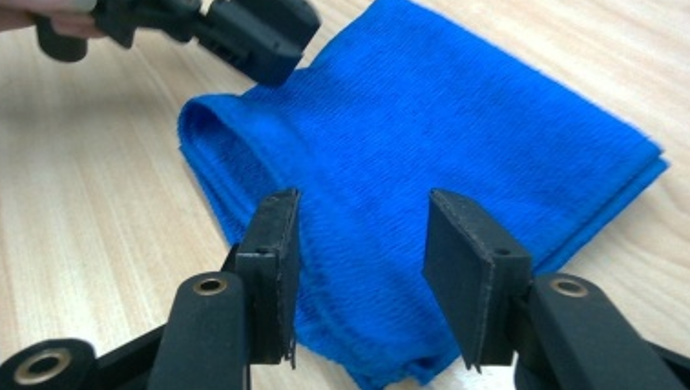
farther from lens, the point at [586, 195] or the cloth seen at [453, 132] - The cloth seen at [453, 132]
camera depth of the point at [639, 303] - 13.7 cm
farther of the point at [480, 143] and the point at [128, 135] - The point at [128, 135]
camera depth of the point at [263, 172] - 16.2 cm
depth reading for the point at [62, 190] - 20.4 cm
